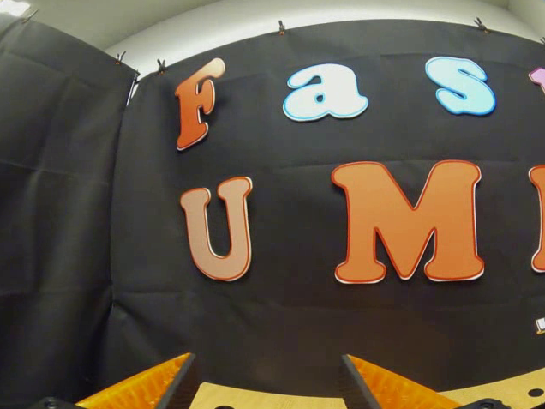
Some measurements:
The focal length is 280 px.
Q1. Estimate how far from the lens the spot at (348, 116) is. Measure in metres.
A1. 0.764

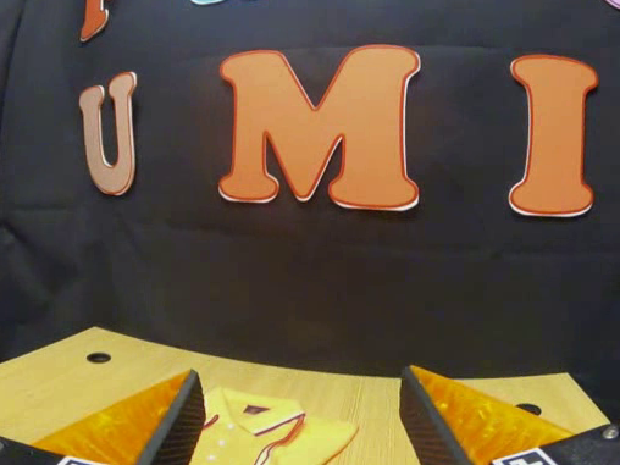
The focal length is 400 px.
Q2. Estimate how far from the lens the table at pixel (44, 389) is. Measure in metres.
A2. 0.504

